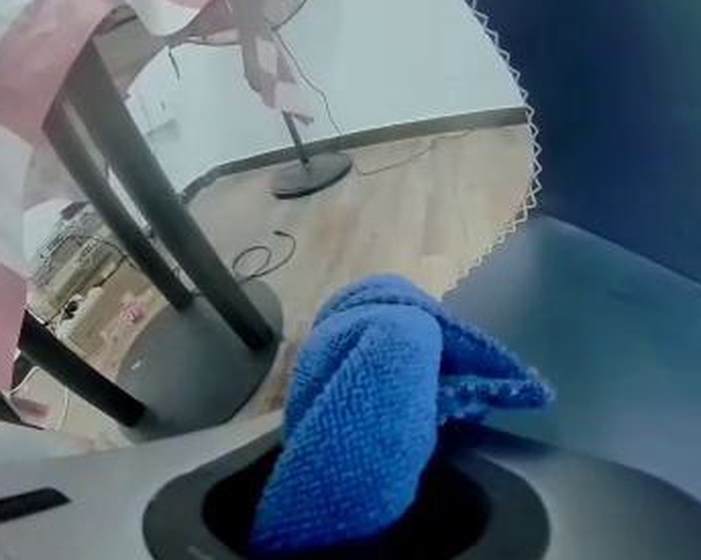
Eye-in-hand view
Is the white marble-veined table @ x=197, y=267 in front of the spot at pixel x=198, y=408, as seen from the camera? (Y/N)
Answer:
not in the image
